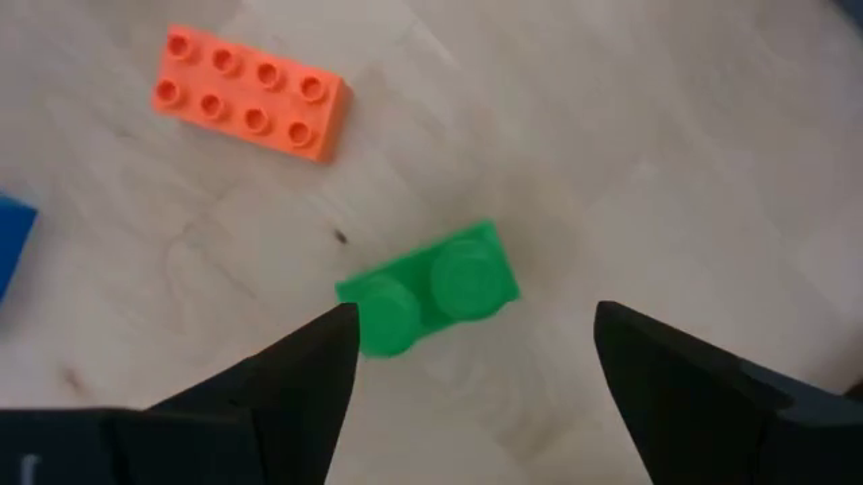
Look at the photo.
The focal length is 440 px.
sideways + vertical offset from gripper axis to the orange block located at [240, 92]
Left 0.078 meters / up 0.053 meters.
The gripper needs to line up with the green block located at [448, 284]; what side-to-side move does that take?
Left 0.006 meters.
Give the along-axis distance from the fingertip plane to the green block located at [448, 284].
0.033 meters.
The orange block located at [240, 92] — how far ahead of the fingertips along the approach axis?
0.065 meters.
